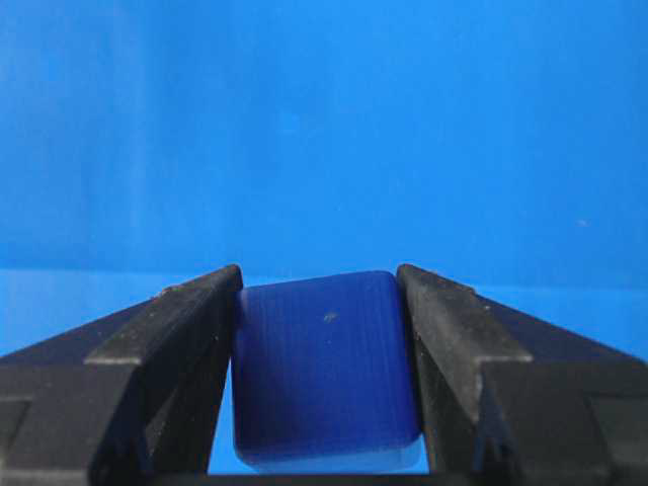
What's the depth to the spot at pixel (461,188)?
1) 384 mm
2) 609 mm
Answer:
1) 384 mm
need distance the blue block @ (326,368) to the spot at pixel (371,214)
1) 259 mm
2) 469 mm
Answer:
1) 259 mm
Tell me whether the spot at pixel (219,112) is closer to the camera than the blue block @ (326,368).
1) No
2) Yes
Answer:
1) No
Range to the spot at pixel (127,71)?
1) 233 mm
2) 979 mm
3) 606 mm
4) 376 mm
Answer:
4) 376 mm
